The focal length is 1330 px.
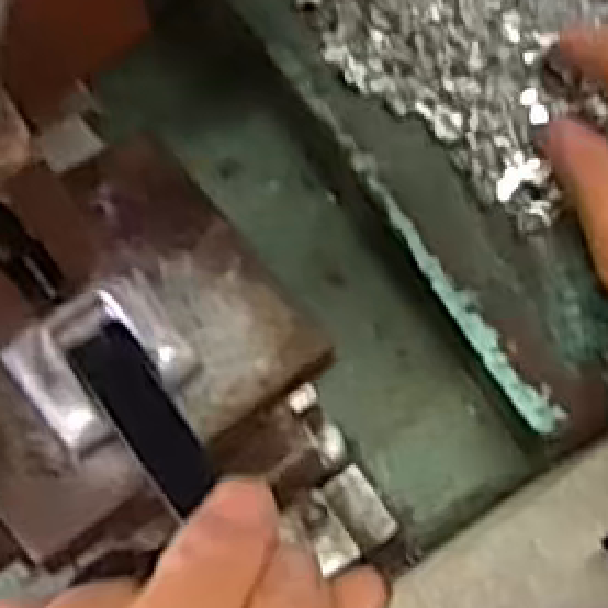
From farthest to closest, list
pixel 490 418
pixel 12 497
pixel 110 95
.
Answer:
pixel 110 95 → pixel 490 418 → pixel 12 497

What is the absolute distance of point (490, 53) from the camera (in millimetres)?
450

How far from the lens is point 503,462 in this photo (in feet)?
1.41

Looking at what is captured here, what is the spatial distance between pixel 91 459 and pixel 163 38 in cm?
23.8

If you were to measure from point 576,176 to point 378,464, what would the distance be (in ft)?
0.37

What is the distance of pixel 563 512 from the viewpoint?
467 millimetres

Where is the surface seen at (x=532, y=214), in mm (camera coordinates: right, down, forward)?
(75, -30, 439)

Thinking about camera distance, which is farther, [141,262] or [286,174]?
[286,174]

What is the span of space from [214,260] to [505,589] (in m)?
0.21

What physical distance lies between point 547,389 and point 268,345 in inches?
5.57

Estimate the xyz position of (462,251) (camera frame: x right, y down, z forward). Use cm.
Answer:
(5.1, -1.7, 42.8)

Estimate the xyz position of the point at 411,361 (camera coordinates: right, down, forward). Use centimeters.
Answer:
(3.6, 1.9, 44.5)

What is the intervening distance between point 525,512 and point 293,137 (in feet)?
0.51

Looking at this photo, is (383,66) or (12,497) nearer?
(12,497)

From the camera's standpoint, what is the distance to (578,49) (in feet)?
1.37

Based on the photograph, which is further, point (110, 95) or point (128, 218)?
point (110, 95)

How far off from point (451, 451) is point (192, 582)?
220mm

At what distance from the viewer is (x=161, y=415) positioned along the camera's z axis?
0.27 meters

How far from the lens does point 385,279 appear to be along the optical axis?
1.485 ft

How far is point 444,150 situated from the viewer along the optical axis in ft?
1.46

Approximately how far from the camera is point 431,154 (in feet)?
1.46

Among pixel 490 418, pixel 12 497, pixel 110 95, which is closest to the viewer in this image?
pixel 12 497

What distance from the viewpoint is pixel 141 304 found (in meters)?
0.29
